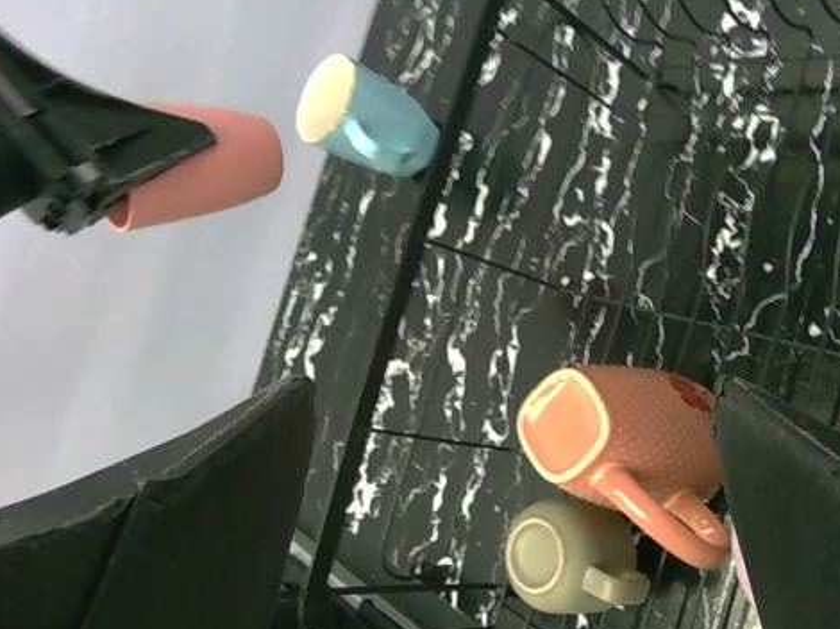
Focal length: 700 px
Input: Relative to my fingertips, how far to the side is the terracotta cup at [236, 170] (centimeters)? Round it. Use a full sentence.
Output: The left/right displacement of the terracotta cup at [236, 170] relative to the tool tip is 17 centimeters to the left.
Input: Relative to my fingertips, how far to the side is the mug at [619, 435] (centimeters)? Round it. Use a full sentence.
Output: The left/right displacement of the mug at [619, 435] relative to the tool tip is 5 centimeters to the right.
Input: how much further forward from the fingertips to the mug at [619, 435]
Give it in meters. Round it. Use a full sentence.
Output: The axial distance from the jaws to the mug at [619, 435] is 0.08 meters.
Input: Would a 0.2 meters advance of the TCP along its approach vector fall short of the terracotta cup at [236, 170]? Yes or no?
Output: yes
